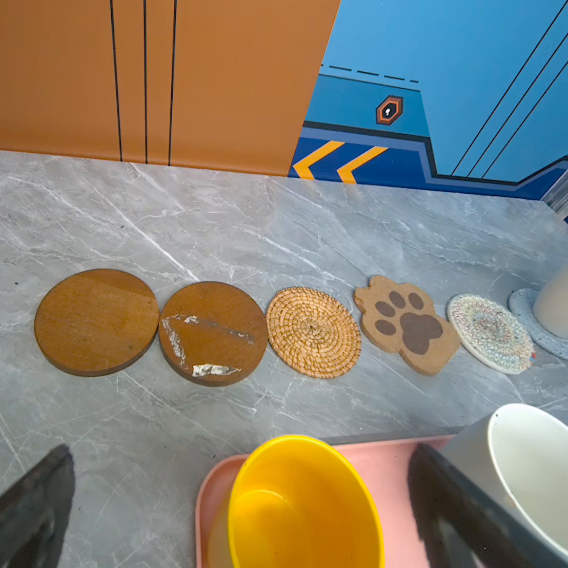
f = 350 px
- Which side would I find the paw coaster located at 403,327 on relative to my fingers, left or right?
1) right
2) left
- 1)
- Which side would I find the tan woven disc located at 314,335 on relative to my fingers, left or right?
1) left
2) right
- 2)
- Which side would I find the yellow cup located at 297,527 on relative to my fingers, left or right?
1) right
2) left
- 1)
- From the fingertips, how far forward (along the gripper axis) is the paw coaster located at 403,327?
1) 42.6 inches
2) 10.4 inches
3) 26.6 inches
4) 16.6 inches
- 2)
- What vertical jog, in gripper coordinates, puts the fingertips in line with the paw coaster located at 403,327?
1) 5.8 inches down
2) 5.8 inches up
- 1)
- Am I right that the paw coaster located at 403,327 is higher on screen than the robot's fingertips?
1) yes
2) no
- 1)
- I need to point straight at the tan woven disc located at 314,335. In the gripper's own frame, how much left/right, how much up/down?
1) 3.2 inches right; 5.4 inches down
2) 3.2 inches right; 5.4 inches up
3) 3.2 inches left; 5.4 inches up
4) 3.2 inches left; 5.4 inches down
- 1)
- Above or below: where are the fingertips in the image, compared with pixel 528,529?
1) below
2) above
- 2)
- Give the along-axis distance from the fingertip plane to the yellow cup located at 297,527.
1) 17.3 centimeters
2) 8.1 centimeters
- 2)
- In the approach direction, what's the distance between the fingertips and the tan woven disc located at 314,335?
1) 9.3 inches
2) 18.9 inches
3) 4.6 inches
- 1)
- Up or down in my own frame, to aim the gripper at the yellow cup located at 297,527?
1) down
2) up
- 1)
